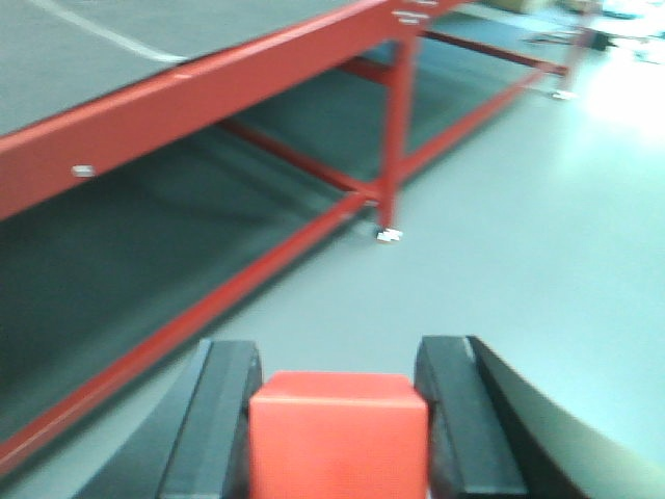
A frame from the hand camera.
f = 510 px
> How far away from the viewer does the magnetic block sit in m?
0.10 meters
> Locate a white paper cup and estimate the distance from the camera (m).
I don't see any white paper cup in this image.
